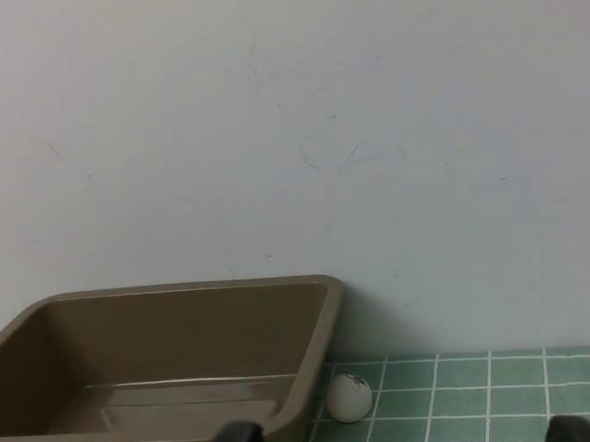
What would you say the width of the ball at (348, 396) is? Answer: From the image, the width of the ball at (348, 396) is estimated at 39 millimeters.
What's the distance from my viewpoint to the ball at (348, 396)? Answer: The depth of the ball at (348, 396) is 647 millimeters.
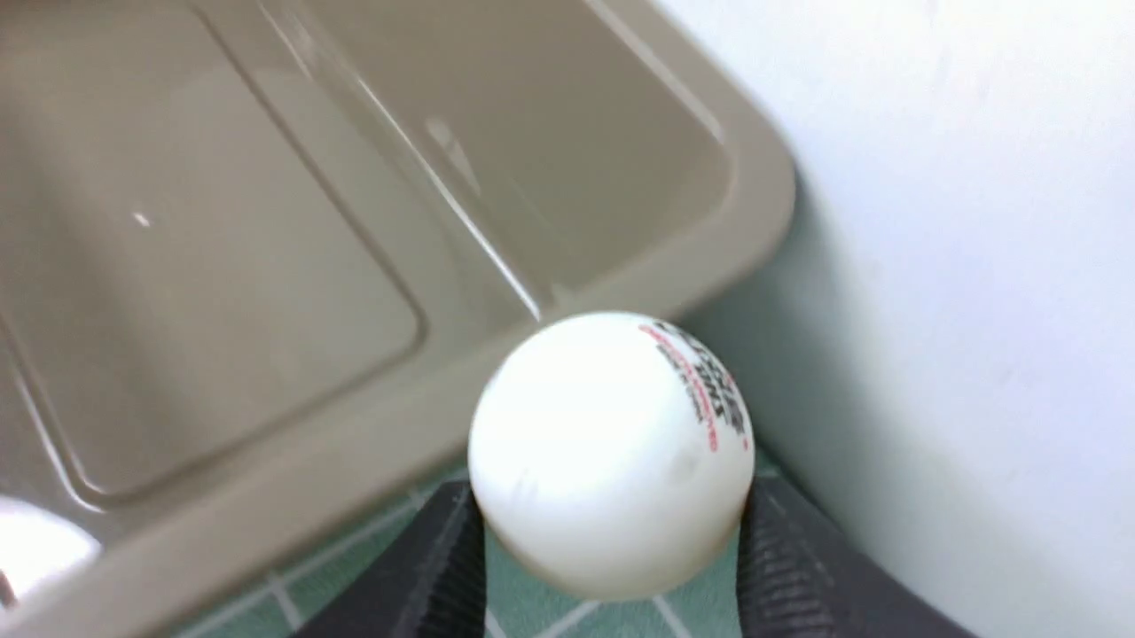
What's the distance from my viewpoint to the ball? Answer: The depth of the ball is 100 millimeters.
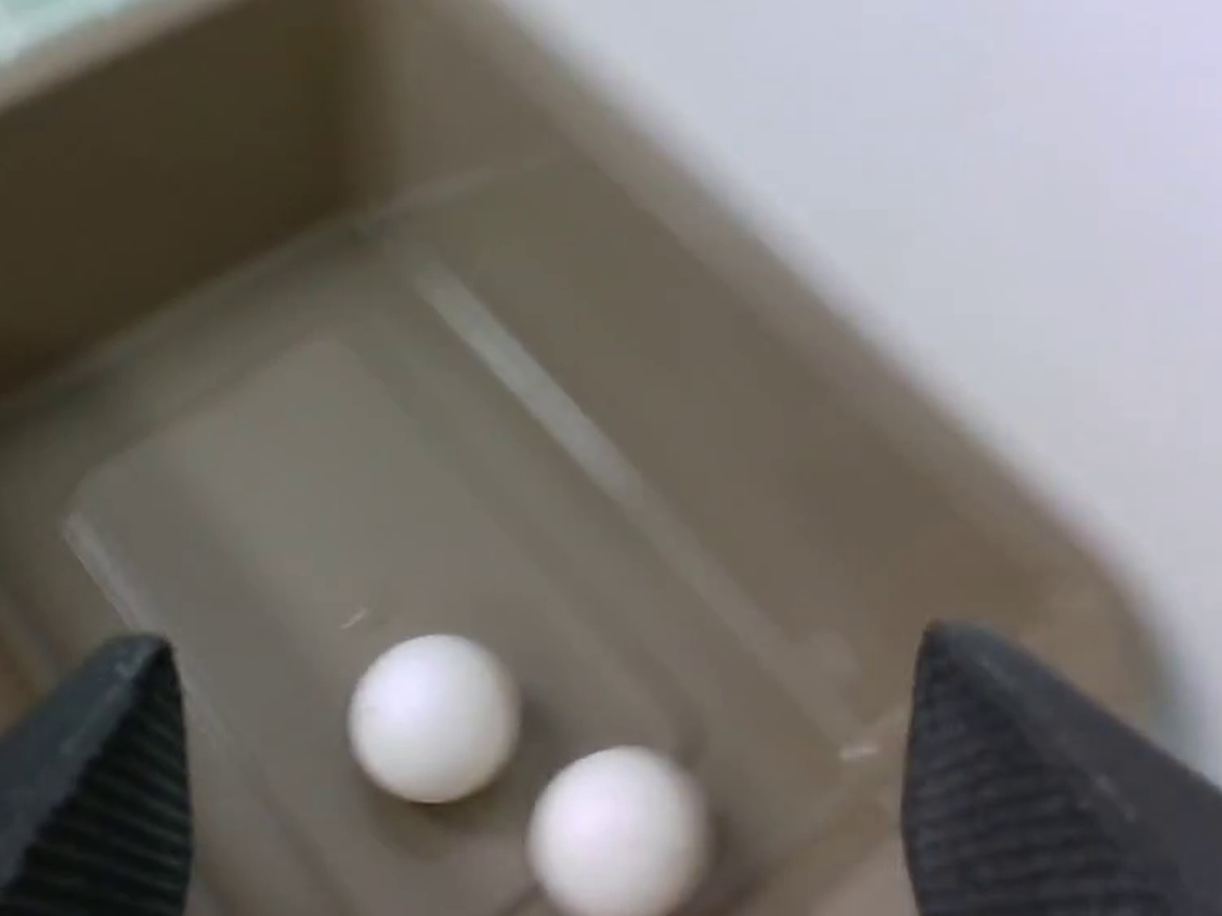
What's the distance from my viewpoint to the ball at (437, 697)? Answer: The depth of the ball at (437, 697) is 355 millimeters.
